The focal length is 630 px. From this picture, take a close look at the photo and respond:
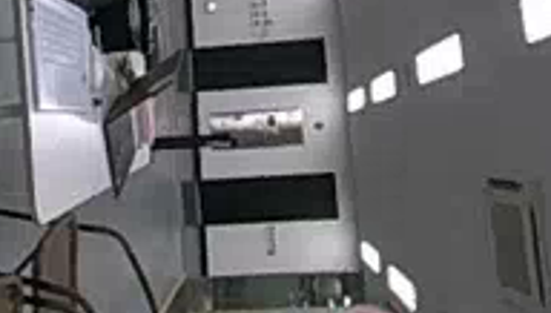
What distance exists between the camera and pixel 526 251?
4.02 m

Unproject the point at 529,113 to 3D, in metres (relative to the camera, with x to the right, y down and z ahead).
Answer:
(1.460, -0.265, 3.847)

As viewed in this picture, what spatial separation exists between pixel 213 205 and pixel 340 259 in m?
1.71

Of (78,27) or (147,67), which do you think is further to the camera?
(147,67)

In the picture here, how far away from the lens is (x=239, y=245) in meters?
7.94

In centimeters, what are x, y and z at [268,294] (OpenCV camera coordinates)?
(-12.8, 168.1, 802.0)

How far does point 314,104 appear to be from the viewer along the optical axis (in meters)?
7.93

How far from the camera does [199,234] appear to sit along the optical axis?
7905 millimetres

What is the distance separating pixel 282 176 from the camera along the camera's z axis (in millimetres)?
7978

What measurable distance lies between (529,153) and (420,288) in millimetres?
2623

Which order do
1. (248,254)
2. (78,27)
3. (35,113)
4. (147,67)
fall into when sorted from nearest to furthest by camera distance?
(35,113)
(78,27)
(147,67)
(248,254)

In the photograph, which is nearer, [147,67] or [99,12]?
[99,12]

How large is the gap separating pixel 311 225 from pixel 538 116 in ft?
14.99

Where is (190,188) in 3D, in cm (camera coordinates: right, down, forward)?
(-107.5, 38.5, 780.0)

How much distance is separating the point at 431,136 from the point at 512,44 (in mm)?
1664

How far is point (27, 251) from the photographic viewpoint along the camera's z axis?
276.4cm

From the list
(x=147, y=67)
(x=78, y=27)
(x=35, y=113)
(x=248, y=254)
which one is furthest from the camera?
(x=248, y=254)

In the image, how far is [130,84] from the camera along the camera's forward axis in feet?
5.82

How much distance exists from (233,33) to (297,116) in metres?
1.31

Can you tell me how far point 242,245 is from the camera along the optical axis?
794.7 centimetres

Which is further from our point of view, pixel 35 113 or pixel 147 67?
pixel 147 67

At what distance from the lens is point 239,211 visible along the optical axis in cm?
792.6

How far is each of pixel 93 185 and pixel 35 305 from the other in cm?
49.6
